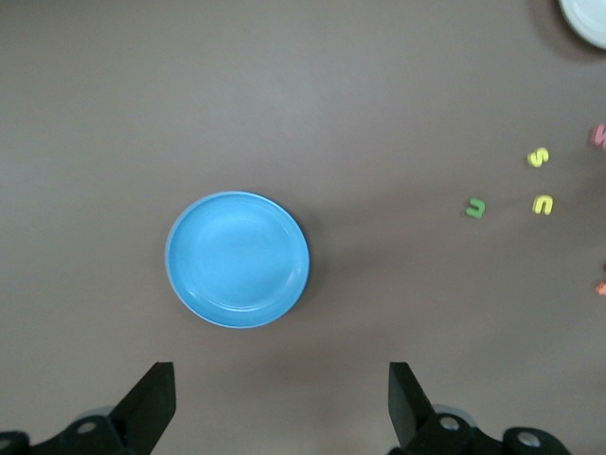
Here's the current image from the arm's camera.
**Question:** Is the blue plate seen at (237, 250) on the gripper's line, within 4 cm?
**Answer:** No

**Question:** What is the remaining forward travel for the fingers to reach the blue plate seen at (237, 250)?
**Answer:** Approx. 360 mm.

